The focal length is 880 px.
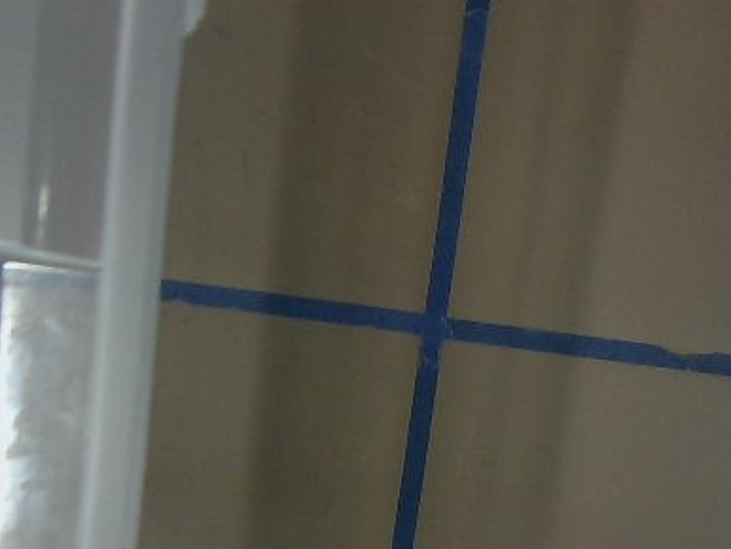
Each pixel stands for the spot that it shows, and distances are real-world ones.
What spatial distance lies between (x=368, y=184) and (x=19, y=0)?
0.548 ft

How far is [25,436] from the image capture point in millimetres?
410

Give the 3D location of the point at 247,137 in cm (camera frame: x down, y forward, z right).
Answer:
(-6.0, 39.1, -5.1)

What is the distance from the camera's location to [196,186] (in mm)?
395

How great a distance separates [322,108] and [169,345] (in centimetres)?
12.6

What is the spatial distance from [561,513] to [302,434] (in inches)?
4.99

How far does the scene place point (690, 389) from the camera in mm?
394

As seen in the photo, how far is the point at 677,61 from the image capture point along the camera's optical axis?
37.9cm

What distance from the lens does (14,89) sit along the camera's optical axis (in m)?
0.39

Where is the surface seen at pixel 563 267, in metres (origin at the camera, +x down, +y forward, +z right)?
(-0.003, 0.391, 0.088)

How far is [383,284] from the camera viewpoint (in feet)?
1.30

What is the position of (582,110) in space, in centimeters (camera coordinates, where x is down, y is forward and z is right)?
(-7.1, 38.3, 9.4)

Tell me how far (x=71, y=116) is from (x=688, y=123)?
0.27 meters

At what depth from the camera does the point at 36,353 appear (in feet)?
1.33

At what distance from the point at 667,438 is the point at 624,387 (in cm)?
3.2

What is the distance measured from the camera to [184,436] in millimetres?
407

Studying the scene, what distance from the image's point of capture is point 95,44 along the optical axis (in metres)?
0.39

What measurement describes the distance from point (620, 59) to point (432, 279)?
0.12 meters
